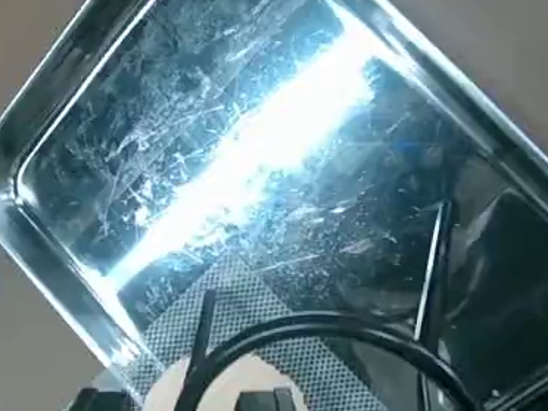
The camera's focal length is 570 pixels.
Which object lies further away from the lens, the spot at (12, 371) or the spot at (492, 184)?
Farther: the spot at (12, 371)

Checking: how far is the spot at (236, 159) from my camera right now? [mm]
The depth is 264 millimeters.

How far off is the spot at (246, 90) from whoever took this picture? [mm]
259 millimeters or so.

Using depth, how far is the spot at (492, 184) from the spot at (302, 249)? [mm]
83 millimeters or so.

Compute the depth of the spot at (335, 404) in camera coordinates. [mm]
The camera is 260 millimeters from the spot at (335, 404).

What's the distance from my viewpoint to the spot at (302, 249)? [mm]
Approximately 261 millimeters.

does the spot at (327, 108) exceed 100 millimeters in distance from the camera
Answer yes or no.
yes

